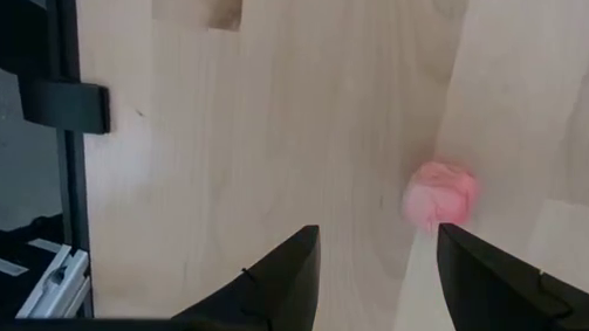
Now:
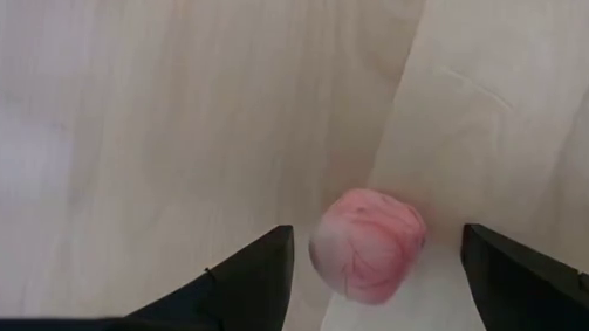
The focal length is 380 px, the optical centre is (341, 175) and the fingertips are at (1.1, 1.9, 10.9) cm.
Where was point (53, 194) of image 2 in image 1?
[201, 186]
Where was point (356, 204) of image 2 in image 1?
[430, 173]
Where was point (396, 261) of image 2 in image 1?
[462, 208]
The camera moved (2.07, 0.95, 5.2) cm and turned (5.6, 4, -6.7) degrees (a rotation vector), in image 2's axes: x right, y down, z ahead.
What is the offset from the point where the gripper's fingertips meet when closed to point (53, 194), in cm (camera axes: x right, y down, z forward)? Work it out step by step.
Same point in image 1: (201, 186)
Lens distortion: small
With the camera's turn undone = (201, 186) rotated by (-5.6, -4, 6.7) degrees = (167, 206)
Disparity in x = 167 - 53 = 114 px
Pixels from centre = 167 - 341 = -174 px
Depth = (focal length · move right - pixels from centre · move ahead) / disparity = (380 · 2.07 - (-174) · 5.2) / 114 = (786.6 - (-904.8)) / 114 = 1691.4 / 114 = 14.8 cm
Right of the camera ≈ -11.4 cm
Down from the camera ≈ 0.8 cm
From the fingertips = (right, down, depth) - fingertips = (-11.4, 0.8, 14.8) - (1.1, 1.9, 10.9) = (-12.5, -1.1, 3.9) cm
If I closed now, would that point be between the fingertips? no
